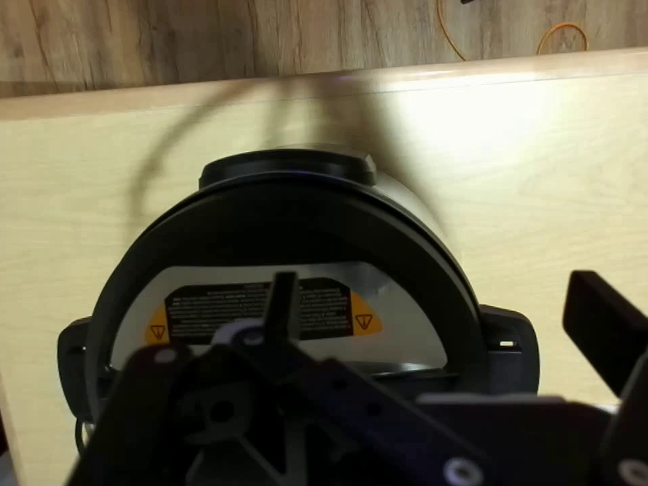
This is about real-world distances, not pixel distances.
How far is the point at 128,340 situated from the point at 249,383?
0.219 m

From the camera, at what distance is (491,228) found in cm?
52.0

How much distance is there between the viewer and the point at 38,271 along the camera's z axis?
0.596 m

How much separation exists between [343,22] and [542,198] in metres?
0.888

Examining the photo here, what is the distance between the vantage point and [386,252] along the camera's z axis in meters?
0.274

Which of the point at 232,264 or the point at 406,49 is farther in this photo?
the point at 406,49

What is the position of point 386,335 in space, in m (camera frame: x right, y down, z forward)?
(0.035, 0.052, 0.278)

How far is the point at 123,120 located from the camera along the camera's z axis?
545 millimetres

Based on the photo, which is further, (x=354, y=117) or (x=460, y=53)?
(x=460, y=53)

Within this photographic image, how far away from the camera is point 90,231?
0.577 m

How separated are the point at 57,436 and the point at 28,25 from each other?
1.163m

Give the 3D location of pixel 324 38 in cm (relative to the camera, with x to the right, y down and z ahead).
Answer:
(0.2, -50.8, 123.5)

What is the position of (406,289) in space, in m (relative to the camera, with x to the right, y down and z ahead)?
(0.046, 0.026, 0.274)

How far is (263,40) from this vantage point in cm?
125.6

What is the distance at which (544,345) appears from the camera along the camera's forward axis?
21.26 inches

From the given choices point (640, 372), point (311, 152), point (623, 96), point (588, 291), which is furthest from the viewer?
point (623, 96)

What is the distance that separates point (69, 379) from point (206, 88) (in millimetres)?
322

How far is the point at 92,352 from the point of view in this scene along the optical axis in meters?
0.314

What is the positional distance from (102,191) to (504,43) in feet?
3.334

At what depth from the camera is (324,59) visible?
4.082 ft

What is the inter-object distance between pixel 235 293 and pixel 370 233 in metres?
0.085

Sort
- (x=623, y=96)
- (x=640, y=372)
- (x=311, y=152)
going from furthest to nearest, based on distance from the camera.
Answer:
(x=623, y=96) > (x=311, y=152) > (x=640, y=372)

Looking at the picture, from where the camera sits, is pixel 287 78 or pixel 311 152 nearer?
pixel 311 152
